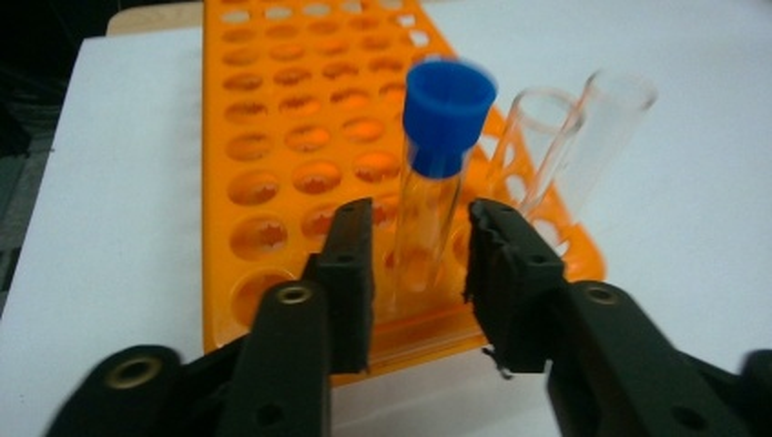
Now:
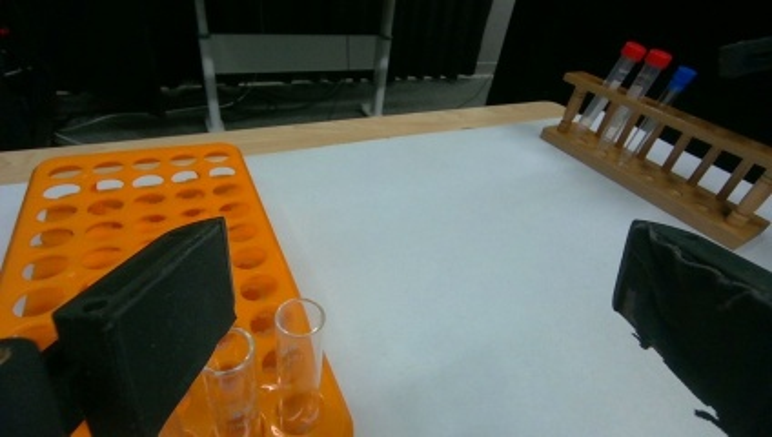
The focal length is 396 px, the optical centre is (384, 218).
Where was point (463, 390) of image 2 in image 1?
[676, 255]
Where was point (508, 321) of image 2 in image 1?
[725, 191]
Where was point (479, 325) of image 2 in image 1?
[688, 191]
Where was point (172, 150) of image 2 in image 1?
out of view
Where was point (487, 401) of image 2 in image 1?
[707, 269]
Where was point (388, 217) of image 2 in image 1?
[561, 73]
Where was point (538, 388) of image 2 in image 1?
out of view
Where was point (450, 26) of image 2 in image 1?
out of view
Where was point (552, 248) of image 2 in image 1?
out of view
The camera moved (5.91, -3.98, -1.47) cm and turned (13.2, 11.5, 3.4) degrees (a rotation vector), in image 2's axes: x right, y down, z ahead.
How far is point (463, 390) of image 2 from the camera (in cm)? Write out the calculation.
In image 1: (676, 255)
Lens distortion: small
Without the rotation = (676, 255) rotated by (-13.2, -11.5, -3.4) degrees = (581, 327)
Disparity in x = 581 - 463 = 118 px
Pixels from centre = 581 - 384 = 197 px
Depth = (focal length × move right - pixels from centre × move ahead) / disparity = (396 × 5.91 - 197 × (-1.47)) / 118 = (2340.36 - (-289.59)) / 118 = 2629.95 / 118 = 22.3 cm
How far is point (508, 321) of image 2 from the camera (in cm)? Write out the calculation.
In image 1: (725, 191)
Lens distortion: small
Without the rotation = (725, 191) rotated by (-13.2, -11.5, -3.4) degrees = (608, 265)
Disparity in x = 608 - 508 = 100 px
Pixels from centre = 608 - 384 = 224 px
Depth = (focal length × move right - pixels from centre × move ahead) / disparity = (396 × 5.91 - 224 × (-1.47)) / 100 = (2340.36 - (-329.28)) / 100 = 2669.64 / 100 = 26.7 cm
